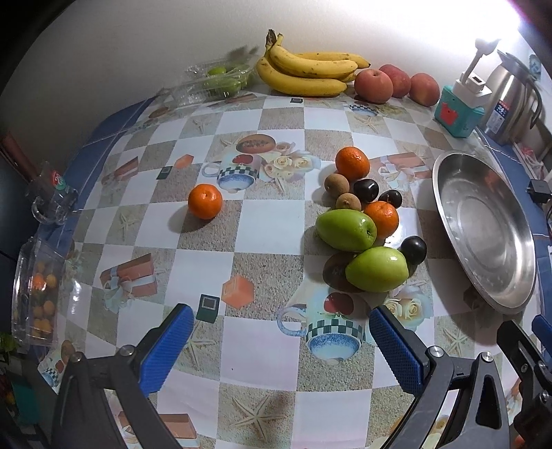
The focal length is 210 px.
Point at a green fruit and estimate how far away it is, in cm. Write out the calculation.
Location: (347, 229)
Endpoints: (343, 250), (348, 209)
Size in pixels = sqrt((348 - 343)**2 + (250 - 209)**2) = 41 px
Real size ~ 3.5 cm
Distance = focal length * real size / size in pixels = 210 * 3.5 / 41 = 17.9 cm
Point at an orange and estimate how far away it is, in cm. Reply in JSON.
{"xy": [204, 198], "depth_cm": 19.8}
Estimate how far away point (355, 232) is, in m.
0.163
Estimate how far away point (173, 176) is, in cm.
25.4
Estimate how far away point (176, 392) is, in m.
0.147
